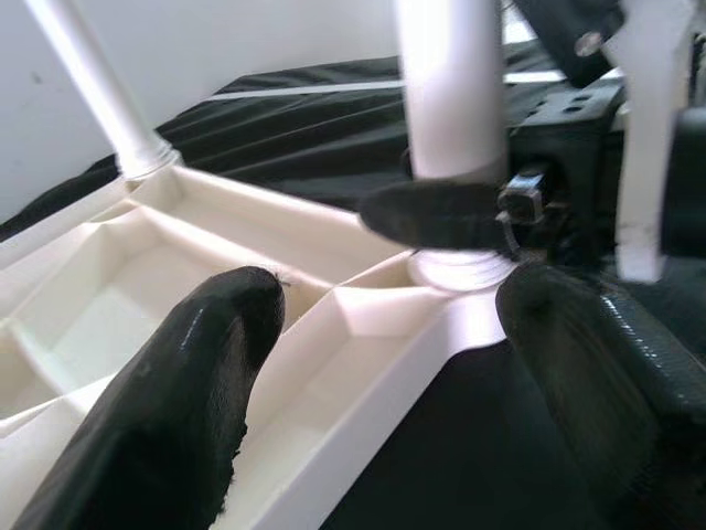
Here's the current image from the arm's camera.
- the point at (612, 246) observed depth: 5.4 in
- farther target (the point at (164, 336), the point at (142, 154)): the point at (142, 154)
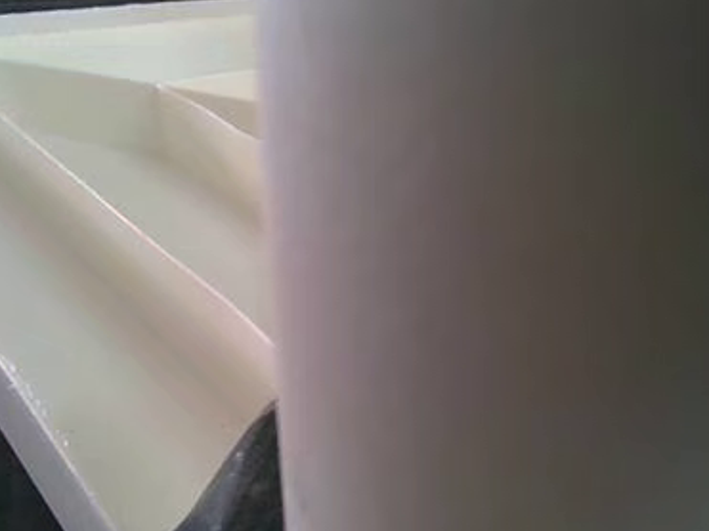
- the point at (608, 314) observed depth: 1.9 in
